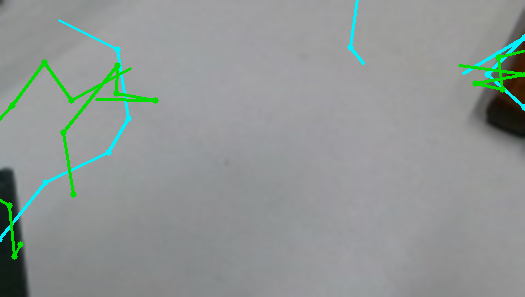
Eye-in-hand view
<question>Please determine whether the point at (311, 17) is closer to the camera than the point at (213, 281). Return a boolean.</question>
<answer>false</answer>
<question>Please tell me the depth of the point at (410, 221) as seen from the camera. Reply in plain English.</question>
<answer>As far as I can tell, the point at (410, 221) is 16 cm from the camera.</answer>
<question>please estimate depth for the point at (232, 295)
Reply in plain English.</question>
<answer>The distance between the lens and the point at (232, 295) is 14 cm.</answer>
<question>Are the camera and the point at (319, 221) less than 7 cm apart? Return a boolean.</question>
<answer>false</answer>
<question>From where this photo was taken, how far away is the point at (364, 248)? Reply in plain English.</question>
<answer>In camera coordinates, the point at (364, 248) has a depth of 15 cm.</answer>
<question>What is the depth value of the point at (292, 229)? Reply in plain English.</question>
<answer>From the lens, the point at (292, 229) is about 15 cm away.</answer>
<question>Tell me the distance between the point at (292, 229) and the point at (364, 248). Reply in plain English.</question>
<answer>The straight-line distance between the point at (292, 229) and the point at (364, 248) is 2 cm.</answer>
